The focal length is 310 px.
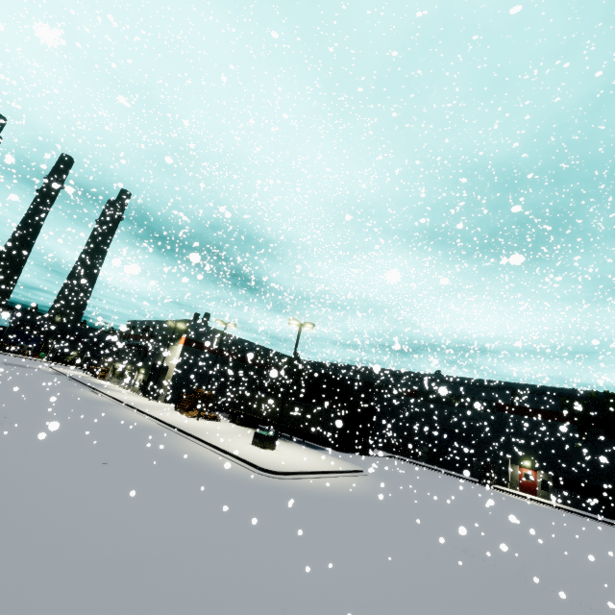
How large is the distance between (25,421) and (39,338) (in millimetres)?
79617

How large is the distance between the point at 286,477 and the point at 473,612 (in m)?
10.6

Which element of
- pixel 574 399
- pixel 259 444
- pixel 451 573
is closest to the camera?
pixel 451 573

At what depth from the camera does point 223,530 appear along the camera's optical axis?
9.23m

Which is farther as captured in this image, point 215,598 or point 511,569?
point 511,569

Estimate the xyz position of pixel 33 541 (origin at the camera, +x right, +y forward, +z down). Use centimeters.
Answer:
(-604, 677, 515)

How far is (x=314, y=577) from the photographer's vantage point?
310 inches

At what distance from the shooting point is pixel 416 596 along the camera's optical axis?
8.07m

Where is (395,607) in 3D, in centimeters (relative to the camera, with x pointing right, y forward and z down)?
(210, 736, 718)

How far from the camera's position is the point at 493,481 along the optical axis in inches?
1241

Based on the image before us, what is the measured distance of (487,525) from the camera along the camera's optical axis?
16719 millimetres

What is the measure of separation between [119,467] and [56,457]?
2323mm

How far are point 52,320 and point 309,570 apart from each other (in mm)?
95850

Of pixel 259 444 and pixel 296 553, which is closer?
pixel 296 553

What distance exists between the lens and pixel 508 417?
111 ft

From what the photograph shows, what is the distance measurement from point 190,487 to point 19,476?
214 inches

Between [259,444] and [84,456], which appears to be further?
[259,444]

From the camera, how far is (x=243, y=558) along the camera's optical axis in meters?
7.97

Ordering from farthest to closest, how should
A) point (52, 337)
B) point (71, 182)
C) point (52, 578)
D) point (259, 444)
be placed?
point (52, 337)
point (259, 444)
point (71, 182)
point (52, 578)

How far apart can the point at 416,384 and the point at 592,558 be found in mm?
37760

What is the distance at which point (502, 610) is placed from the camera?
832 cm

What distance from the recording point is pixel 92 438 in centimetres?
1602

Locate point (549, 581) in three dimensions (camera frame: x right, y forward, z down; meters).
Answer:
(8.63, 10.98, 9.80)
